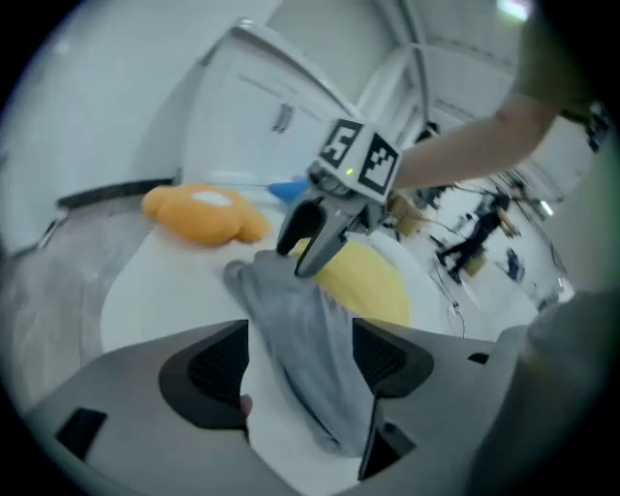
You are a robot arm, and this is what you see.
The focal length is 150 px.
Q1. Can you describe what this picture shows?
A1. A fisheye view shows a gripper in the foreground and another one with square markers near a grey cloth on a white surface, with orange and yellow soft-looking objects nearby and a person's arm reaching in.

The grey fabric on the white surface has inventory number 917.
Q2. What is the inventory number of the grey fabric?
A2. The grey fabric's inventory number is 917.

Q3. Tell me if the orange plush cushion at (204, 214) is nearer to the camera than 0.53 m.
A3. Yes.

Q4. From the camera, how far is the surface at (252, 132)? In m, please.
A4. 0.439

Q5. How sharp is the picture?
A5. Somewhat blurry, with dark fisheye edges.

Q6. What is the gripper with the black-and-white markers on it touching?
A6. It is touching a piece of grey fabric.

